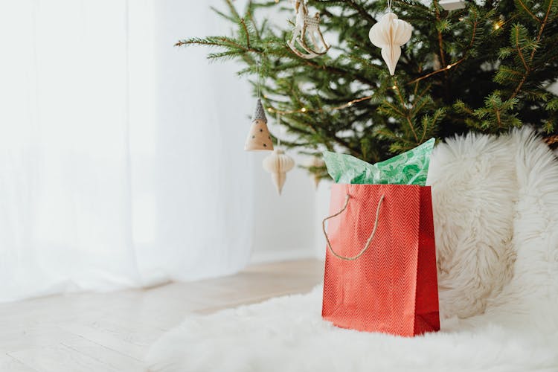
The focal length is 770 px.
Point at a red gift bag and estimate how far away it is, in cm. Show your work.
Pixel: (382, 260)
Edge pixels: (374, 185), (387, 332)
Size in pixels = √((387 − 374)² + (332 − 185)²) = 148 px
Physical size ≈ 25.9 cm
Depth = focal length × physical size / size in pixels = 770 × 25.9 / 148 = 134.8 cm
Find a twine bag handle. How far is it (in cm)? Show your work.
Pixel: (367, 242)
Edge pixels: (332, 253), (385, 196)
Size in pixels = √((385 − 332)² + (253 − 196)²) = 78 px
Physical size ≈ 13.6 cm
Depth = focal length × physical size / size in pixels = 770 × 13.6 / 78 = 134.3 cm
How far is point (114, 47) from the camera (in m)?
2.05
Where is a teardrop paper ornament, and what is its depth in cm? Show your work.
Pixel: (390, 38)
Edge pixels: (390, 12), (390, 74)
Size in pixels = 74 − 12 = 62 px
Physical size ≈ 10.5 cm
Depth = focal length × physical size / size in pixels = 770 × 10.5 / 62 = 130.4 cm
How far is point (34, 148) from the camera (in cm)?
189.6
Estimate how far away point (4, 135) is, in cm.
184.5
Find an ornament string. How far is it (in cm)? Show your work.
Pixel: (259, 79)
Edge pixels: (258, 58), (259, 98)
Size in pixels = √((259 − 258)² + (98 − 58)²) = 40 px
Physical size ≈ 8.4 cm
Depth = focal length × physical size / size in pixels = 770 × 8.4 / 40 = 161.7 cm
